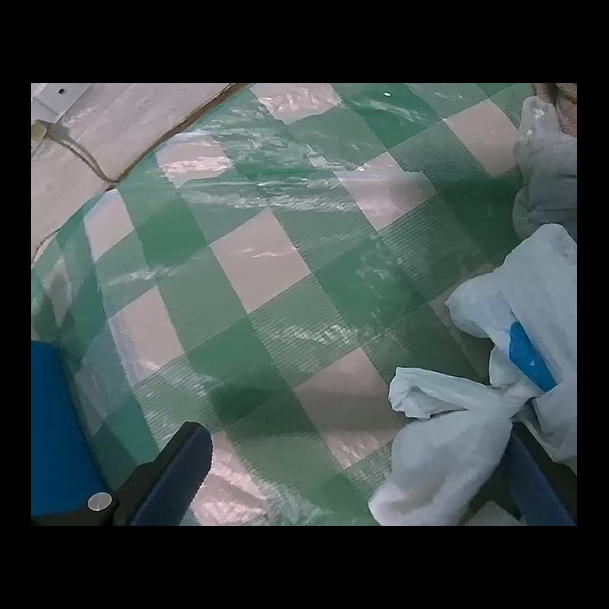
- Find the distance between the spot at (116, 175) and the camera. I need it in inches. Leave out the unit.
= 27.8
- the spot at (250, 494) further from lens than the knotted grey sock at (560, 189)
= yes
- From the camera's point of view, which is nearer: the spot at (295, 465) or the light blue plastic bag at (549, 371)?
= light blue plastic bag at (549, 371)
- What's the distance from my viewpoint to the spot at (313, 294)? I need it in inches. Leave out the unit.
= 5.5
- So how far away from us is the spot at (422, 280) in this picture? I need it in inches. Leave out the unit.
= 5.2
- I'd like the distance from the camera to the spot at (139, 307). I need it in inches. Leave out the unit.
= 6.0
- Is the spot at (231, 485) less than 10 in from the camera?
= yes
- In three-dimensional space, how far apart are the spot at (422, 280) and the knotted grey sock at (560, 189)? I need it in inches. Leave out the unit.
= 2.4
